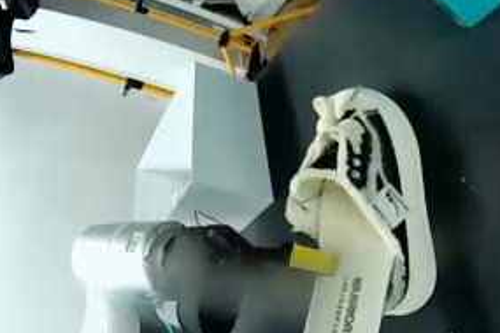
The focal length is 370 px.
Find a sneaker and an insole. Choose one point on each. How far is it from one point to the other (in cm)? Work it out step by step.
Sneaker: pixel (357, 190), depth ≈ 31.2 cm
Insole: pixel (350, 298), depth ≈ 30.4 cm
Gap in the image plane ≈ 9.2 cm
Depth gap = 31.2 − 30.4 = 0.8 cm
Distance = √(gap in the image plane² + depth gap²) = √(9.2² + 0.8²) = 9.2 cm
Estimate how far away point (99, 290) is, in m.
0.42
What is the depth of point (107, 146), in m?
1.70
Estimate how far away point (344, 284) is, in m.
0.31
